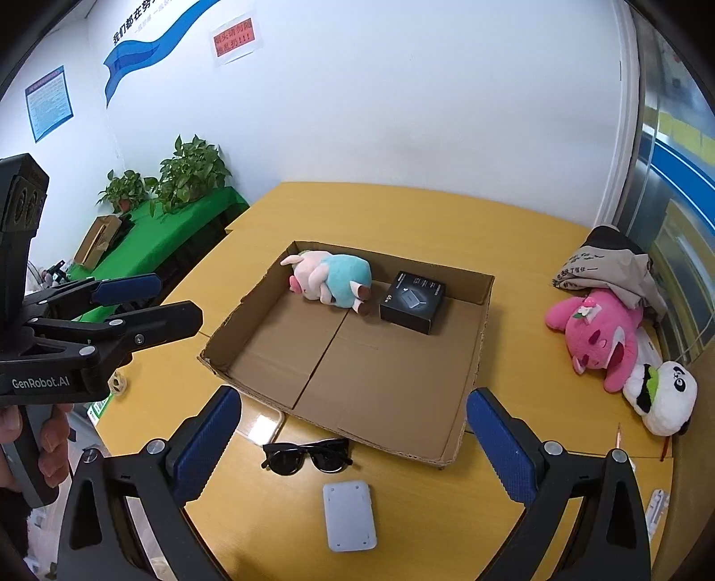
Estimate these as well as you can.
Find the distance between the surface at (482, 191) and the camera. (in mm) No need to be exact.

858 mm.

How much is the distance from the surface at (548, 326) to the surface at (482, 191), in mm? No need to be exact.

592 mm.

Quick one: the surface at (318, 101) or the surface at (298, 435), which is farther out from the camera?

The surface at (318, 101).

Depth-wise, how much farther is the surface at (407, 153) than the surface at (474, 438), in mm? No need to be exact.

493 mm.

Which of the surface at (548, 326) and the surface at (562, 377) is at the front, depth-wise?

The surface at (562, 377).

